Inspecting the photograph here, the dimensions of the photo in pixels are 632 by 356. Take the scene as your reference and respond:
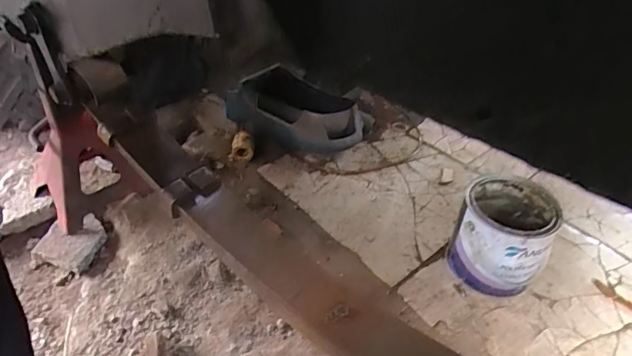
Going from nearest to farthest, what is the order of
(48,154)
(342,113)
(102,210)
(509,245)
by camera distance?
1. (509,245)
2. (48,154)
3. (102,210)
4. (342,113)

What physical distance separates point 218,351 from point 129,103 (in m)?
0.378

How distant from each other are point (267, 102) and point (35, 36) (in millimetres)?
499

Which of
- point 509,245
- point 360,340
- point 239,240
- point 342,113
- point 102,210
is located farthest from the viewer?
point 342,113

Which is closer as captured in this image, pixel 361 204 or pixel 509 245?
pixel 509 245

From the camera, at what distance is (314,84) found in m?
1.092

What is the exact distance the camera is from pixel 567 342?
69.4 centimetres

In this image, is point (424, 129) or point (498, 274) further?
point (424, 129)

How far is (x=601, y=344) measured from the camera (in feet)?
2.272

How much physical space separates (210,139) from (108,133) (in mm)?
423

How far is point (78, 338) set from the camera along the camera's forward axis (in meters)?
0.702

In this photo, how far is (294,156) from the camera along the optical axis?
979 millimetres

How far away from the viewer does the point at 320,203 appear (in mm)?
896

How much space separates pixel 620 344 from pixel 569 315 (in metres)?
0.075

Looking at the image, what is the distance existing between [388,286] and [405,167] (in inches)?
11.81

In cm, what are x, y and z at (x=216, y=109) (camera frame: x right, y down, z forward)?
(-22.6, -15.6, 103.0)

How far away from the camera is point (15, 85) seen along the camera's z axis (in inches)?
34.68

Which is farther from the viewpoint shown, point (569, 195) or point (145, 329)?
point (569, 195)

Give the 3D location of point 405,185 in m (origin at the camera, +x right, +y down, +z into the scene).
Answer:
(0.185, 0.015, 0.937)

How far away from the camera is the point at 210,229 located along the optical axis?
1.749 ft

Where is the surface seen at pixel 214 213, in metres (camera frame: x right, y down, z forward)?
(-0.124, 0.043, 0.556)

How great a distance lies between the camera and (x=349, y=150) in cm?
99.2

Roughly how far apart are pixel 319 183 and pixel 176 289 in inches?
13.48
